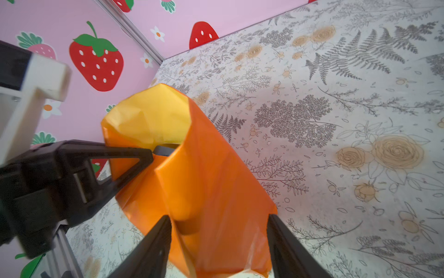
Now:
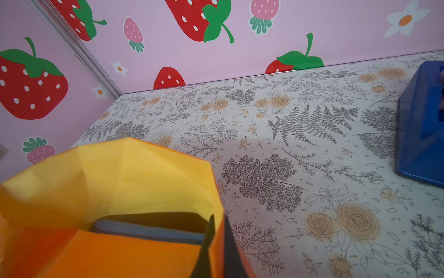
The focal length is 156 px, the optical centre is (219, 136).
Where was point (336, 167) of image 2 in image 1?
[382, 101]
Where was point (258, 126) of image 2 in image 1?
[293, 68]
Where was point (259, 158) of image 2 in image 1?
[292, 100]
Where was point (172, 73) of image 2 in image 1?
[204, 28]
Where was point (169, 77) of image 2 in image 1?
[202, 33]
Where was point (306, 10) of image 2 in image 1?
out of view
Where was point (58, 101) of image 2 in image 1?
[119, 74]
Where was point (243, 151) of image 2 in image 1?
[276, 96]
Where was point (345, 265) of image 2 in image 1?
[371, 190]
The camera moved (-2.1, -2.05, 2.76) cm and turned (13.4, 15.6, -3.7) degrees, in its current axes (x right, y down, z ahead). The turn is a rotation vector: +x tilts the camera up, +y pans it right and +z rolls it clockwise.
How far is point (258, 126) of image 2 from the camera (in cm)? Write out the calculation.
Match in image 1: (293, 68)
Lens distortion: small, but non-square pixels can throw off triangulation
Depth ~ 33.0 cm
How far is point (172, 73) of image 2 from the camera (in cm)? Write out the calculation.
Match in image 1: (204, 28)
Lens distortion: small, but non-square pixels can throw off triangulation
Depth ~ 57.2 cm
